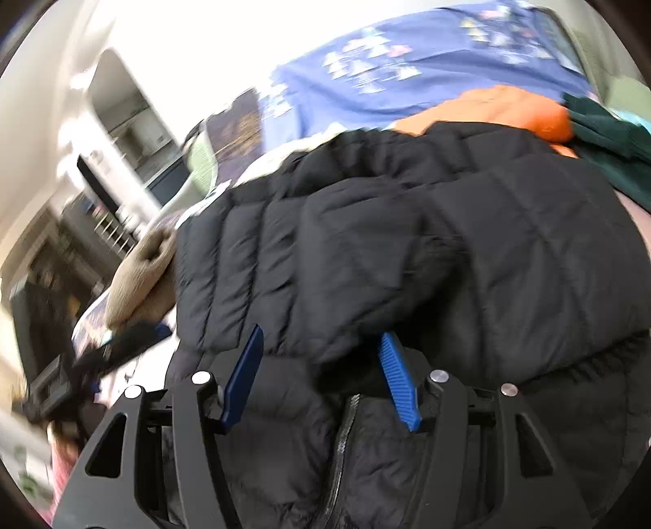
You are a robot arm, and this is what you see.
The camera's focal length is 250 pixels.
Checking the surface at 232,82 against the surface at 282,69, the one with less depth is the surface at 282,69.
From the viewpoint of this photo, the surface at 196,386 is 2.7 in away.
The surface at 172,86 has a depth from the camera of 42.4 in.
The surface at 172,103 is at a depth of 46.0 in.
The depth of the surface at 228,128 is 42.7 in.
